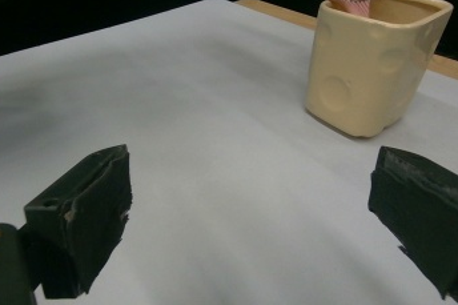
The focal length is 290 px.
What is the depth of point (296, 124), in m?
0.297
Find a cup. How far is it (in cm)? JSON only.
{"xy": [373, 51], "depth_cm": 21.6}
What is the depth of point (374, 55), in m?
0.217
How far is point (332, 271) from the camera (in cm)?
18.6
